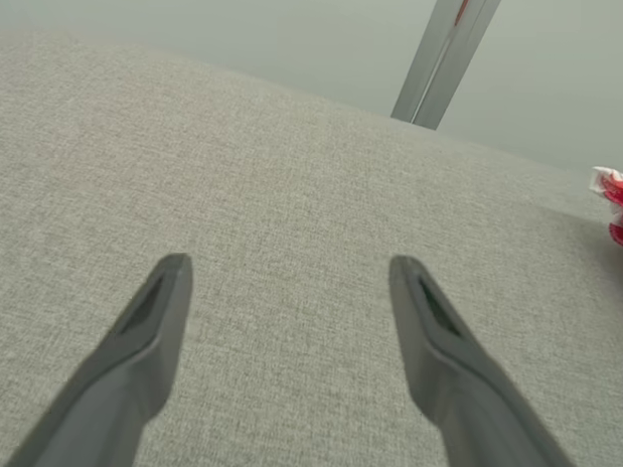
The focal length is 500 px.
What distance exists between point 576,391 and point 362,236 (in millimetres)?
123

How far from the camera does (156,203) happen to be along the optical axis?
0.245 m

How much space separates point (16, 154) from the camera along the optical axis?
9.80 inches

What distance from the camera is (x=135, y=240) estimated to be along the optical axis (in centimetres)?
22.3

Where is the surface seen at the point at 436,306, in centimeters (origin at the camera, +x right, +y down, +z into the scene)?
(2.3, 1.3, 9.2)

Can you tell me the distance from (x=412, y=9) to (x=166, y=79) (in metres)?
0.417

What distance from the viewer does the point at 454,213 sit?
0.312 metres

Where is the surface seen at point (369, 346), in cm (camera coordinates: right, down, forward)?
(2.5, 4.8, 21.2)

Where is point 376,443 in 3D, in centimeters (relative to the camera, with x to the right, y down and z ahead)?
(2.4, 7.7, 18.1)

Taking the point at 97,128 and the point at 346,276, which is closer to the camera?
the point at 346,276

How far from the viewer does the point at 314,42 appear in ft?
2.277

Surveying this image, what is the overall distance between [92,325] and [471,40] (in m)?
0.644

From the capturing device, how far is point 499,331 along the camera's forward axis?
0.785 ft

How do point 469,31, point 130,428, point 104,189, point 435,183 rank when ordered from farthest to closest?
point 469,31
point 435,183
point 104,189
point 130,428

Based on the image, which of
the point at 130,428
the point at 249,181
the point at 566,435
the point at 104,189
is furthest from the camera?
the point at 249,181

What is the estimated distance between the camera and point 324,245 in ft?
0.835

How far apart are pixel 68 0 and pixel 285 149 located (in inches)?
22.83

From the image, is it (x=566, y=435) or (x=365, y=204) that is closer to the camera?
(x=566, y=435)

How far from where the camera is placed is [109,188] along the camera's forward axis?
246mm

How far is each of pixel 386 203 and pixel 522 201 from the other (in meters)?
0.116

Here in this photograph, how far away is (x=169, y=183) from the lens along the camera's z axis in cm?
26.0

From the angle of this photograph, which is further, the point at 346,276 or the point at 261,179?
the point at 261,179

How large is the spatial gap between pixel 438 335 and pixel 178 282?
48 millimetres
